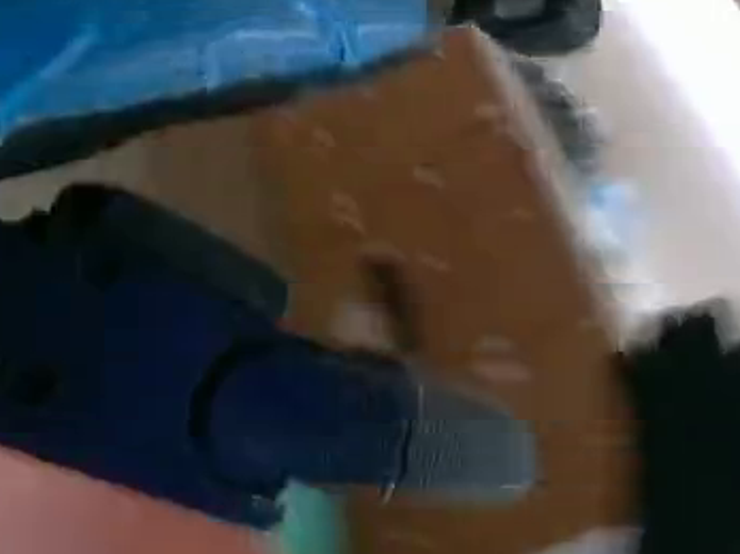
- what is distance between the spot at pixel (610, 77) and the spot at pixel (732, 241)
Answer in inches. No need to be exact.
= 28
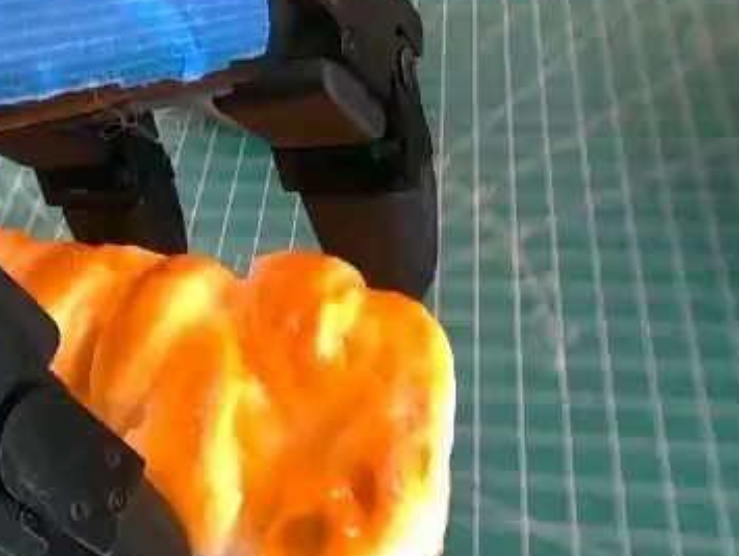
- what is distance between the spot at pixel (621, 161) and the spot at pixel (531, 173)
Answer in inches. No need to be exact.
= 1
